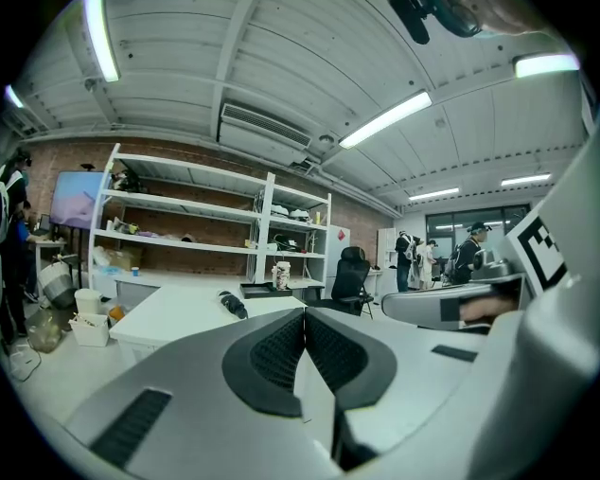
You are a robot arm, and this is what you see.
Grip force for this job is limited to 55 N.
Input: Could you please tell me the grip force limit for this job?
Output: 55 N.
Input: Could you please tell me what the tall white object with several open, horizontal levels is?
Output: It is a white shelving unit.
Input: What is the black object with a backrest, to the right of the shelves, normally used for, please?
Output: Sitting on.
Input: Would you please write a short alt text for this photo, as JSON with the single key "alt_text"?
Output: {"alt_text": "Fisheye view past a gripper's jaws into a bright workshop with white shelves, a white table and people in the background."}
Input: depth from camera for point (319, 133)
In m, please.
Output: The camera is 1.91m from point (319, 133).
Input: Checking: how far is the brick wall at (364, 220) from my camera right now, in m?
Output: 3.72m or so.
